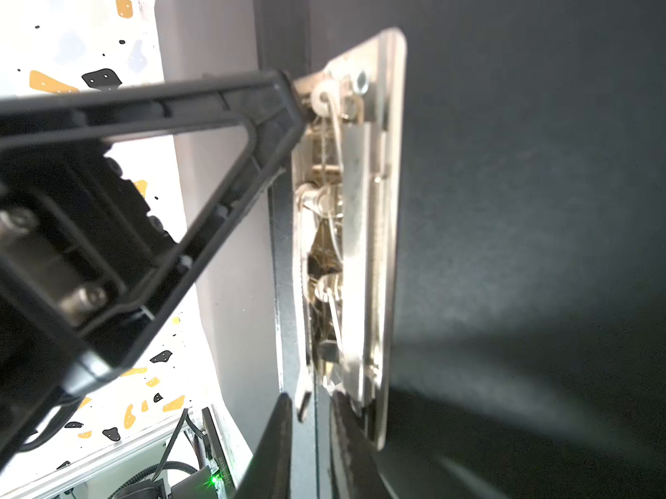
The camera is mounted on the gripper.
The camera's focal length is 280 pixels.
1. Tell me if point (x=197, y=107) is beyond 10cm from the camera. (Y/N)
N
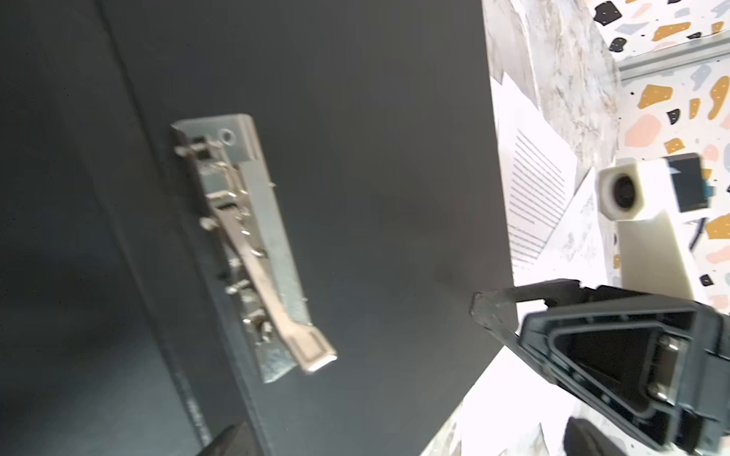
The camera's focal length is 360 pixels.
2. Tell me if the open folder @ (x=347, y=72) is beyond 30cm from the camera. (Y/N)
N
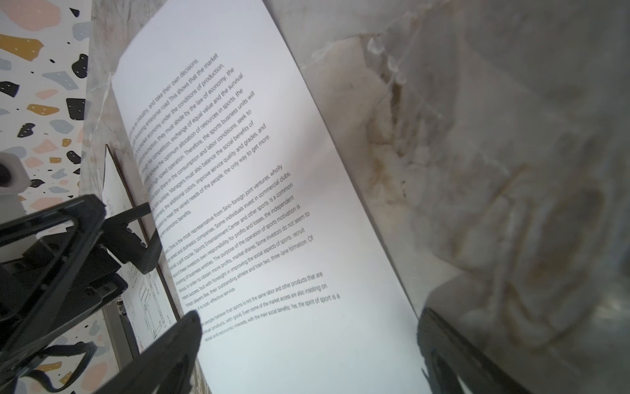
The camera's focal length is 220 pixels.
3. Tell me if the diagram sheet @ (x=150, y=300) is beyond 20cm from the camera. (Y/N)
Y
